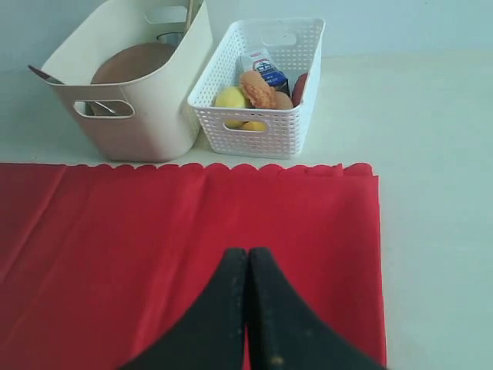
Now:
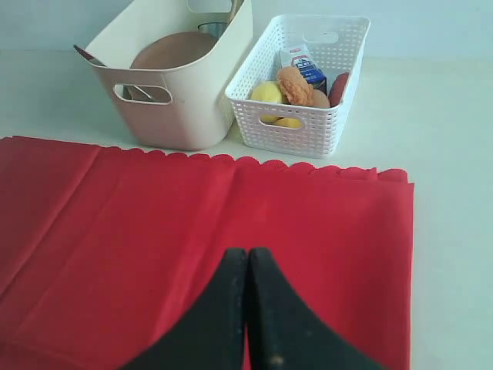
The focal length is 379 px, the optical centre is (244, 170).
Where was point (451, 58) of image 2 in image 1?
[405, 52]
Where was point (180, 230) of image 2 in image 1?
[153, 242]
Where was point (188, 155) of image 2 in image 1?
[157, 166]
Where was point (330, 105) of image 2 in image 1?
[293, 105]
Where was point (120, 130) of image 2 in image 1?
[86, 147]
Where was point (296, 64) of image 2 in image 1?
[257, 68]
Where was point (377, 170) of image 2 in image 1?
[343, 166]
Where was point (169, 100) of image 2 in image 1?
[131, 113]
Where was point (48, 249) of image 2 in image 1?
[19, 275]
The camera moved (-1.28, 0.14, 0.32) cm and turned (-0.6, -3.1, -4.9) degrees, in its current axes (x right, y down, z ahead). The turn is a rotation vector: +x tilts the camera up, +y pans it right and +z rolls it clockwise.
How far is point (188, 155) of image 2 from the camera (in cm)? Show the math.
Same point in image 1: (157, 166)
Lens distortion: small
Without the rotation = (157, 166) rotated by (0.6, 3.1, 4.9) degrees = (179, 156)
Disparity in x = 179 - 188 = -9 px, too small to triangulate
Estimated depth ≈ 54.0 cm
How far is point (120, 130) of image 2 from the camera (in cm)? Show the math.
Same point in image 1: (86, 147)
Lens distortion: small
Without the rotation = (86, 147) rotated by (0.6, 3.1, 4.9) degrees = (112, 131)
Disparity in x = 112 - 120 = -8 px, too small to triangulate
Estimated depth ≈ 60.2 cm
